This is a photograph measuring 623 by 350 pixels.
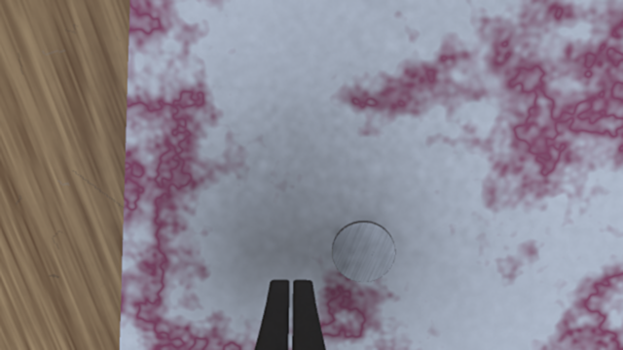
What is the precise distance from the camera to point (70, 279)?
17.4 cm

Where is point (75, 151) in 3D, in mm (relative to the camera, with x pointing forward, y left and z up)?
(164, 78, 8)

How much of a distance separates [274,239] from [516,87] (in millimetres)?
91

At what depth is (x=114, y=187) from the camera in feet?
0.545

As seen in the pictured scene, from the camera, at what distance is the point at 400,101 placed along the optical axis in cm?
15.6

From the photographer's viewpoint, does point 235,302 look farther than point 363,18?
Yes

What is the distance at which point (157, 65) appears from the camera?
157mm

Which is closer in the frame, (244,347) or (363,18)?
(363,18)

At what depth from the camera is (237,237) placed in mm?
167

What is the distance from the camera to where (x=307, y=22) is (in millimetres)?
152

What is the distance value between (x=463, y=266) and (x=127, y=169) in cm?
11.7

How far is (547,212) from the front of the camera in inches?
6.31

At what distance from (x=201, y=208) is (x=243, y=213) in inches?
0.57

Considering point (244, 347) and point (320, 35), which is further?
point (244, 347)

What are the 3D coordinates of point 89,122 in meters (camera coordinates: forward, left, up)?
(0.162, 0.073, 0.017)

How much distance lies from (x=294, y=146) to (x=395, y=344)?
0.255 feet

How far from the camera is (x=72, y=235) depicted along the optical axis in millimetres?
170
